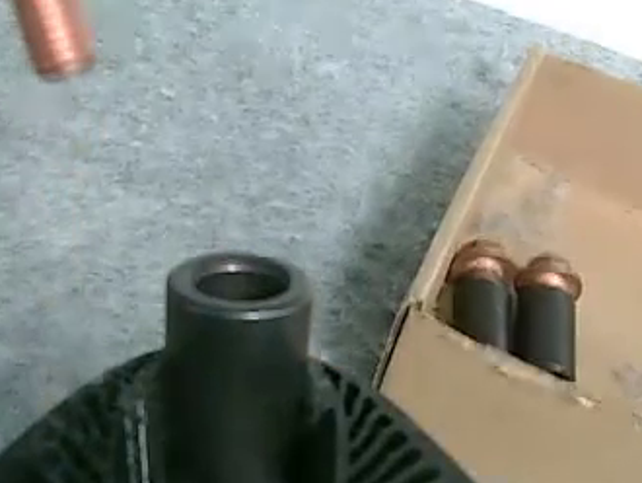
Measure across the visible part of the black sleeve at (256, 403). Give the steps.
Actual size ≈ 2.2 cm
Edge pixels: (149, 392), (317, 410)
Size in pixels = √((317 − 149)² + (410 − 392)²) = 169 px
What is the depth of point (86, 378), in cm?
23.5
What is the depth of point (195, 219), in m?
0.292
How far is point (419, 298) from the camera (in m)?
0.206
